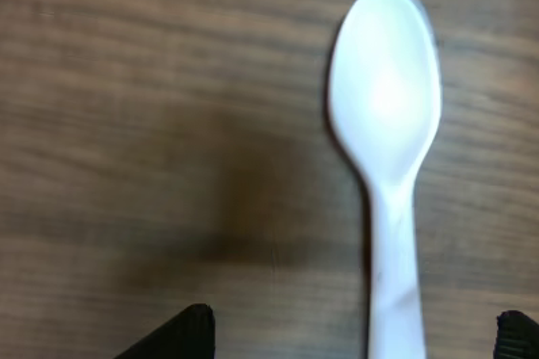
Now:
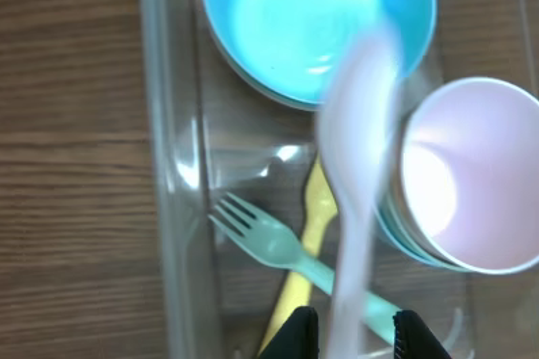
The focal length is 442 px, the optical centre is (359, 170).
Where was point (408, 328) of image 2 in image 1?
on the gripper
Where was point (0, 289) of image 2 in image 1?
[284, 267]
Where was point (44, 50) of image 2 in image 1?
out of view
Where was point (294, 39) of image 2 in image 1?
out of view
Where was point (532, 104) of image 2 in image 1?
out of view
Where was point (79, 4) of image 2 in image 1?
out of view
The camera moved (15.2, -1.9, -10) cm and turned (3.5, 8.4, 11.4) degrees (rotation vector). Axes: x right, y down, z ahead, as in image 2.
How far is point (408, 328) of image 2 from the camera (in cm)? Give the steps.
Same point in image 1: it moves with the camera, so can't triangulate
Estimated depth ≈ 8.2 cm
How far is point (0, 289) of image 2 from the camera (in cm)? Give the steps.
Same point in image 1: (284, 267)
Lens distortion: small
Corrected for the turn = (284, 267) rotated by (-3.5, -8.4, -11.4) degrees = (239, 320)
Parallax in x = 239 − 0 = 239 px
Pixels from centre = 239 − 359 = -120 px
Depth = (focal length × move right − pixels from centre × move ahead) ÷ parallax = (442 × 15.2 − (-120) × (-10)) ÷ 239 = (6718.4 − 1200) ÷ 239 = 5518.4 ÷ 239 = 23.1 cm
